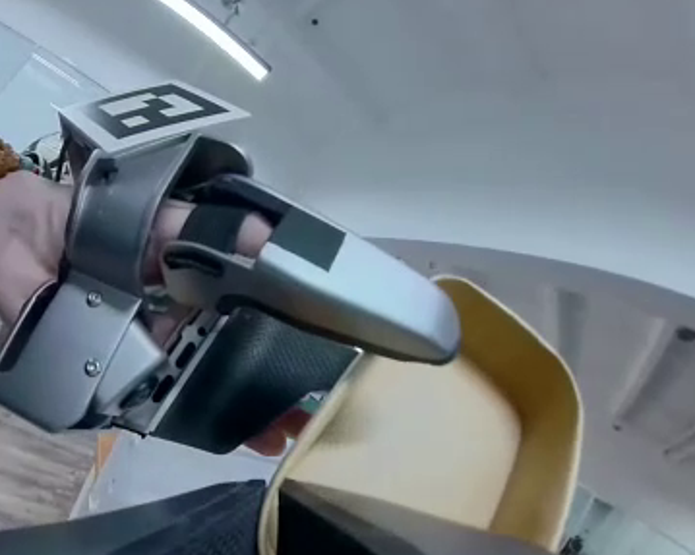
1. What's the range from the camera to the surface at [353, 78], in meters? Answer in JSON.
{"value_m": 2.45}
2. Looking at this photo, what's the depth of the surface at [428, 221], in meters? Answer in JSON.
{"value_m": 1.81}
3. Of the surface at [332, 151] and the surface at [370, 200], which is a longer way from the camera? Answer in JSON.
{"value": "surface at [332, 151]"}
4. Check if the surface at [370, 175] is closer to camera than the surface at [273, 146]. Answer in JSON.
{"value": true}
